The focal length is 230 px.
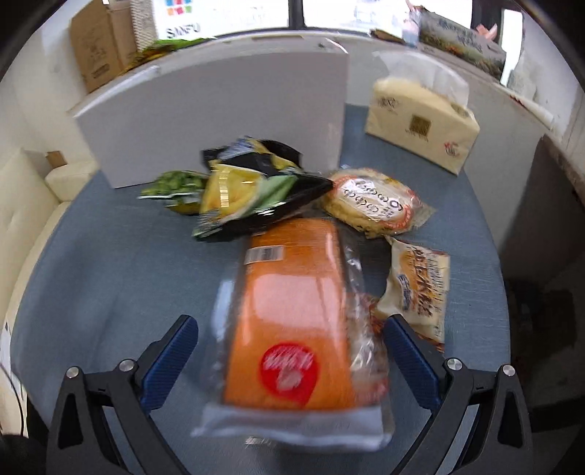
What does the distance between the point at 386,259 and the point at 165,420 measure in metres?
0.19

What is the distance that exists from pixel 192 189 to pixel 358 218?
12.5 cm

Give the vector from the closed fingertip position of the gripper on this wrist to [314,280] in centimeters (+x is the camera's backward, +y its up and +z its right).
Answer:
(1.1, 2.2, 1.3)

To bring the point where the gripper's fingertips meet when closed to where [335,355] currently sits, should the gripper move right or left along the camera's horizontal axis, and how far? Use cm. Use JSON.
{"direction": "right", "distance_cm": 1.9}

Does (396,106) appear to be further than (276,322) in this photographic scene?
Yes

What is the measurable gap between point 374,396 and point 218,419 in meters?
0.07

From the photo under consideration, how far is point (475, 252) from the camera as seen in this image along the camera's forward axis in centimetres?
15.4

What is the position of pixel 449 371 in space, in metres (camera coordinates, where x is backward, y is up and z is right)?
(-0.058, -0.044, 0.059)

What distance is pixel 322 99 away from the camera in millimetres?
143

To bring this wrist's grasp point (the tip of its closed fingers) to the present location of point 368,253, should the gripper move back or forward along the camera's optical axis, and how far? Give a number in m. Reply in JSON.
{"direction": "forward", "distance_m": 0.028}

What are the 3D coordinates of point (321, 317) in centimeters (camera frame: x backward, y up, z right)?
(-10.2, -3.0, 1.6)

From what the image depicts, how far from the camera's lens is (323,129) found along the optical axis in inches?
6.58

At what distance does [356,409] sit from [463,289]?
0.13 metres

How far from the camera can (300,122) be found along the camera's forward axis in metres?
0.16

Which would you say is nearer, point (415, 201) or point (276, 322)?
point (276, 322)

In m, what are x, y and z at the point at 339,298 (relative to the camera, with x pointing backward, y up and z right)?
(-0.110, -0.023, 0.026)

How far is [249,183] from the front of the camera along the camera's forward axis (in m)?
0.14

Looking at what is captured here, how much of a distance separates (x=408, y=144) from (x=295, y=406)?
0.28m

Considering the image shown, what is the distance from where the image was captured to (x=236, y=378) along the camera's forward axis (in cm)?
8.5

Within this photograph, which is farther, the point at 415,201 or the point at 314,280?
the point at 415,201

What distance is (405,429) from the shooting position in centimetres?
9.2

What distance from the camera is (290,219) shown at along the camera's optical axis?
154 millimetres

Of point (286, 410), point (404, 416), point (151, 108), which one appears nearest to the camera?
point (286, 410)

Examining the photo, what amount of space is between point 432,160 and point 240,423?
0.31 m

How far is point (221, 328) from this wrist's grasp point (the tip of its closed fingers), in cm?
4.5

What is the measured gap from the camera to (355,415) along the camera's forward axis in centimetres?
7.1

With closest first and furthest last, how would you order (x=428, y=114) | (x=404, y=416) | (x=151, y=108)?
(x=404, y=416)
(x=151, y=108)
(x=428, y=114)
